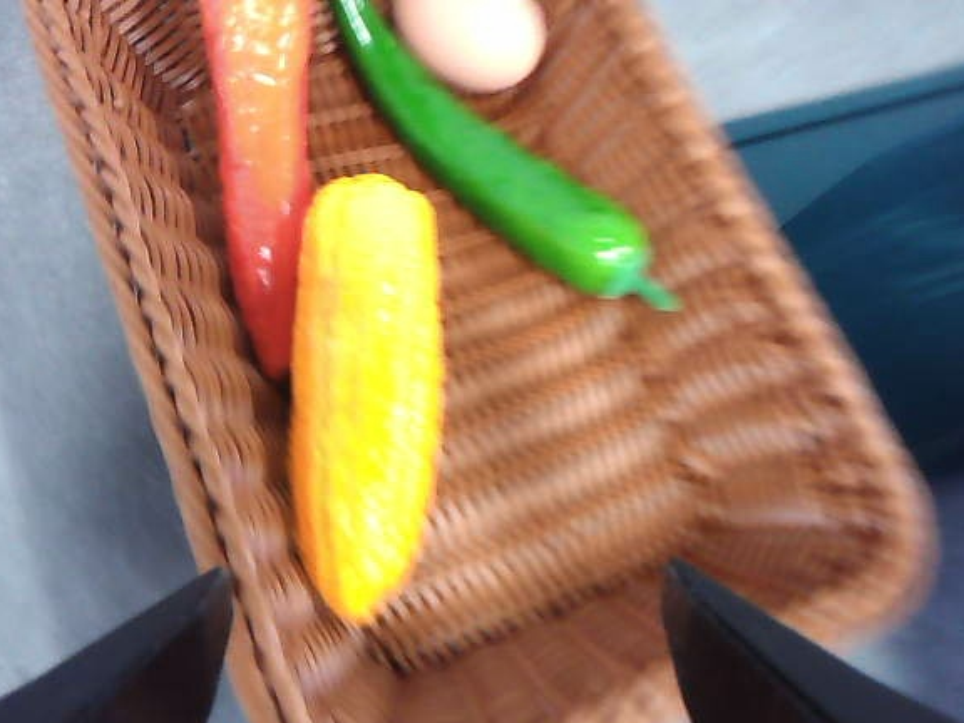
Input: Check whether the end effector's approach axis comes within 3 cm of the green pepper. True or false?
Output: false
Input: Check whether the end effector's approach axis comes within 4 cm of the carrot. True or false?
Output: false
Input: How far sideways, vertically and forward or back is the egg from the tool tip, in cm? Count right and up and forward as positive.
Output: (+0.7, +9.8, +20.3)
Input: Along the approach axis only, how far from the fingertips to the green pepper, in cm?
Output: 18.3
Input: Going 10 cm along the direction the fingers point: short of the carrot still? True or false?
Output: true
